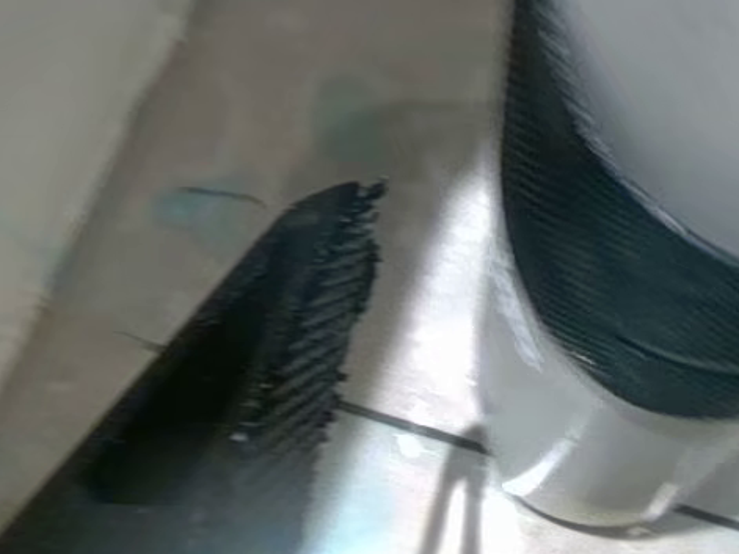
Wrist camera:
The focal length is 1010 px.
depth of point x=19, y=272
Use cm. Leave out the unit.
29.1

Calculate the distance from point x=19, y=272 to point x=584, y=553. Use cm. Leave out the unit.
16.5

Give me the direct distance from point x=195, y=74 to point x=378, y=419. Use cm. Leave out the unit.
12.4

Could you tell me how far apart point x=21, y=305 and point x=408, y=14 really are? Use cm. Leave out the unit.
13.7

I'd like the distance from the camera to point x=411, y=531. Use cm. Leave out the unit.
24.6

distance camera point x=378, y=419
Use cm. Leave out the unit.
25.9

Is point x=21, y=305 more than 16 cm from where the picture was taken? Answer yes or no.
Yes

